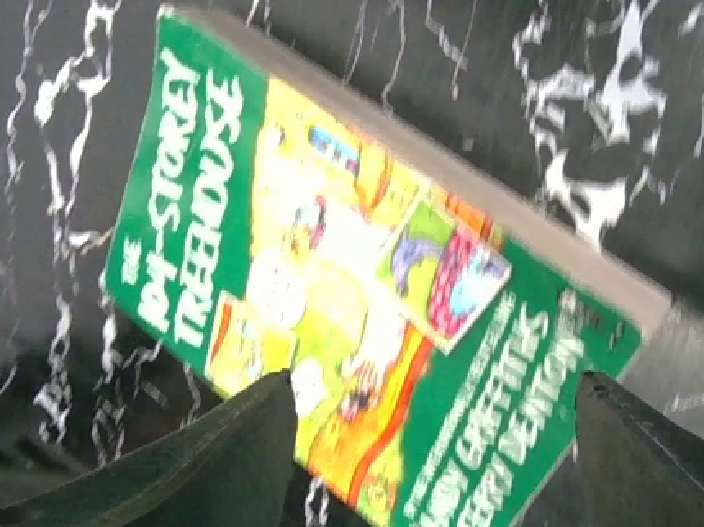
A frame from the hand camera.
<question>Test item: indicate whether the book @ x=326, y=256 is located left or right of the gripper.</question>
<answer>Left</answer>
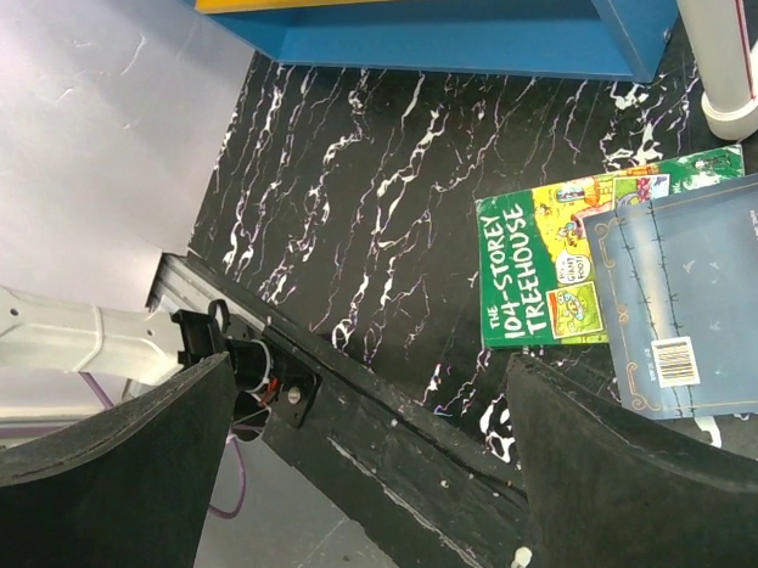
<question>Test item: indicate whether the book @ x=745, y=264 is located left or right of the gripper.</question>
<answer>Right</answer>
